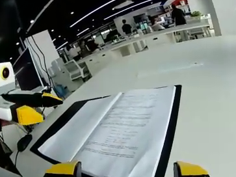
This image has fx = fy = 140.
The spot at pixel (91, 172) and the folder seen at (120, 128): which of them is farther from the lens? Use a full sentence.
As for the spot at pixel (91, 172) and the folder seen at (120, 128), the farther away is the folder seen at (120, 128).
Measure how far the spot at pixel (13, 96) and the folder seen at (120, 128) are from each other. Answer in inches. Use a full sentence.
Taking depth into account, the spot at pixel (13, 96) and the folder seen at (120, 128) are 9.6 inches apart.
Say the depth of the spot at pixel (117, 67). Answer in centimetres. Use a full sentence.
The spot at pixel (117, 67) is at a depth of 94.3 centimetres.
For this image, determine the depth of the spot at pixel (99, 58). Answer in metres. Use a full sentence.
The distance from the camera to the spot at pixel (99, 58) is 2.938 metres.
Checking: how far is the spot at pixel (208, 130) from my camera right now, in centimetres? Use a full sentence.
The spot at pixel (208, 130) is at a depth of 19.5 centimetres.
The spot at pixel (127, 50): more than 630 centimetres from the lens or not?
no
